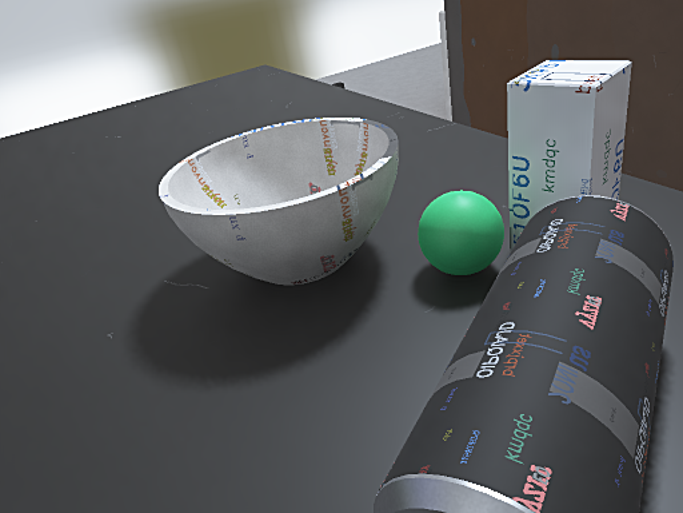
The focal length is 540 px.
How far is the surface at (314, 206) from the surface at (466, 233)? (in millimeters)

66 mm

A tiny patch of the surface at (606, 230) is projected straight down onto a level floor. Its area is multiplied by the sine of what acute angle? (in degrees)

75°

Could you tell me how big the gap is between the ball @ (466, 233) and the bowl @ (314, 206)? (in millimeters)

18 mm

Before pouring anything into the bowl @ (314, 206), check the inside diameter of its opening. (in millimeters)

109 mm

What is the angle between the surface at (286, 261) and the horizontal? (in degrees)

59°

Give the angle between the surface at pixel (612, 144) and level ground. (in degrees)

90°

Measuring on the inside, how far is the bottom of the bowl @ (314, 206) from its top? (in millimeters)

52 mm

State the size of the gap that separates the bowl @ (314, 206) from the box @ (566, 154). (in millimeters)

49 mm

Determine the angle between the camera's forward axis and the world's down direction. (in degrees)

60°

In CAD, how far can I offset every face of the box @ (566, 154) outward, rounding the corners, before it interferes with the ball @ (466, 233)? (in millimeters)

7 mm

